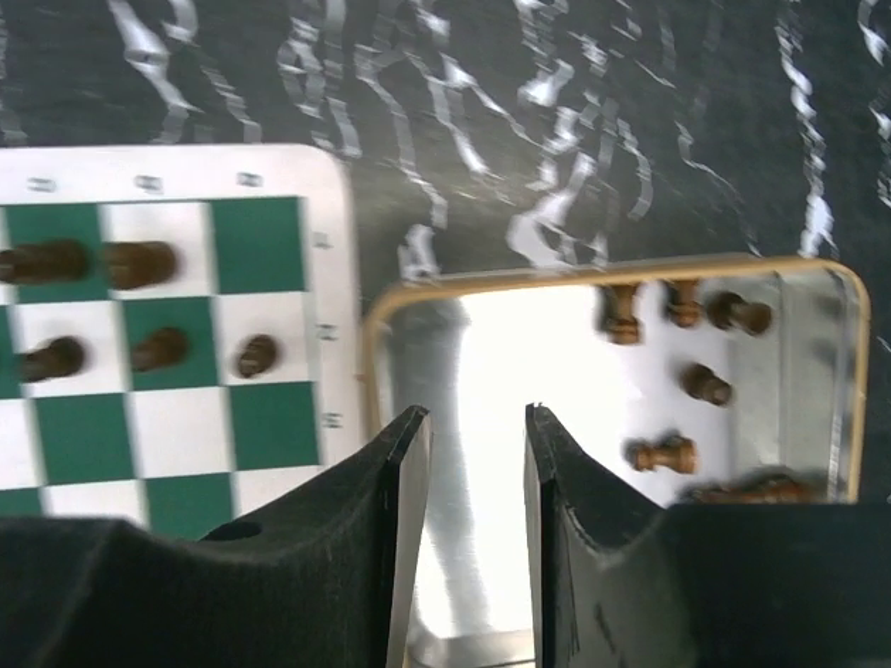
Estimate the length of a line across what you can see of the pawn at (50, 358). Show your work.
Physical span ~ 2.4 cm
Edges: (20, 364), (86, 352)
Span in pixels = sqrt((86 - 20)**2 + (364 - 352)**2) = 67 px
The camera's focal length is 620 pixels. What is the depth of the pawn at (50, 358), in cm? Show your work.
Depth = focal length * physical span / span in pixels = 620 * 2.4 / 67 = 22.2 cm
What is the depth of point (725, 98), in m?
0.260
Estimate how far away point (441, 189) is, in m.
0.250
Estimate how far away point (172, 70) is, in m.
0.228
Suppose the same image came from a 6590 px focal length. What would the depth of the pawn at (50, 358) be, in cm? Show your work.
Depth = focal length * physical span / span in pixels = 6590 * 2.4 / 67 = 236.1 cm
